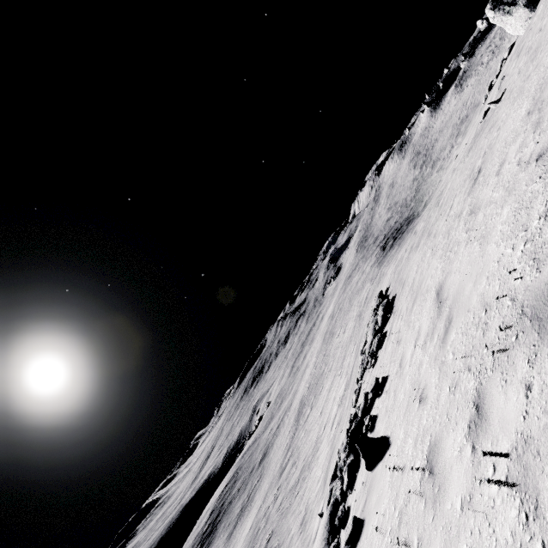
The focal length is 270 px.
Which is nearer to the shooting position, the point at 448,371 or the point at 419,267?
the point at 448,371

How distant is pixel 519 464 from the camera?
2020 millimetres

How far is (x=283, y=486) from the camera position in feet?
86.7

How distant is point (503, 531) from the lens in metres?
1.93

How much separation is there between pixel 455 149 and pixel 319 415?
45.0 m

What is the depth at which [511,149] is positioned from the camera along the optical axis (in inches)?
231

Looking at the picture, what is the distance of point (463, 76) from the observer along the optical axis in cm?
7752

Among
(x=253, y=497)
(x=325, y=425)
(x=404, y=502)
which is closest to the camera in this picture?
(x=404, y=502)

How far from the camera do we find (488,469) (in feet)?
7.66

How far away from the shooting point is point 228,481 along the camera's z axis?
2432 inches

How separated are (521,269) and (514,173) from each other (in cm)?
300

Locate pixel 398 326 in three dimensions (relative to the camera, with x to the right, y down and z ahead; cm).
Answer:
(453, 191, 995)

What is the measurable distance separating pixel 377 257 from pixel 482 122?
97.1ft

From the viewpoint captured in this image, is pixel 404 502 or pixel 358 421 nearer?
pixel 404 502

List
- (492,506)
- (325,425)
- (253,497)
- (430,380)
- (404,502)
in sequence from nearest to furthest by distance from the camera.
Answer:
(492,506) < (404,502) < (430,380) < (325,425) < (253,497)

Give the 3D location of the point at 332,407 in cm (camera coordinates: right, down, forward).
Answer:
(548, 1226, 2522)

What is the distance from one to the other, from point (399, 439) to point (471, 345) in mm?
2579

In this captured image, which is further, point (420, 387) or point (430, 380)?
point (420, 387)

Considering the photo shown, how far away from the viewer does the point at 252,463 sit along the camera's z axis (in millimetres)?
55109

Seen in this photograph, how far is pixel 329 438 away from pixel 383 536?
66.1 feet

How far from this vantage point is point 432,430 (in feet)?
12.4

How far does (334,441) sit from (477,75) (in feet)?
262

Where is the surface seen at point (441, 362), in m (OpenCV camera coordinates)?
(2.72, 1.44, 4.45)
